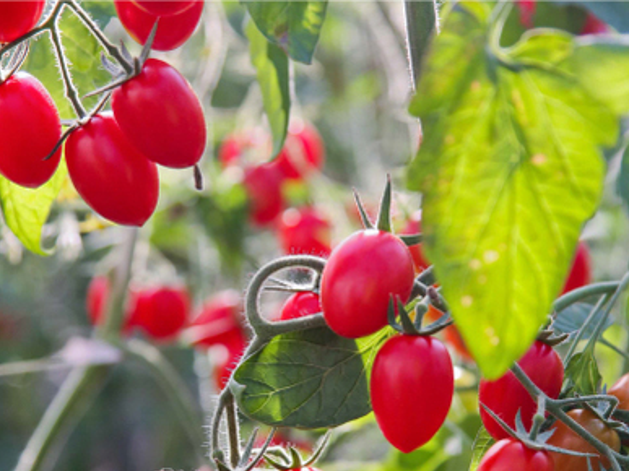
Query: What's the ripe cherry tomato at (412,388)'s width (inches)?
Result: I'd put it at 1.0in.
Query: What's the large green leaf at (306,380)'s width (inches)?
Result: I'd put it at 1.2in.
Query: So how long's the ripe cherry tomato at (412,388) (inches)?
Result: Approximately 1.4in.
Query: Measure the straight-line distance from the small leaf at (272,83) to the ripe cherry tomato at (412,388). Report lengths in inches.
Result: Close to 5.7in.
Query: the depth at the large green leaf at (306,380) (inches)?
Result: About 17.1in.
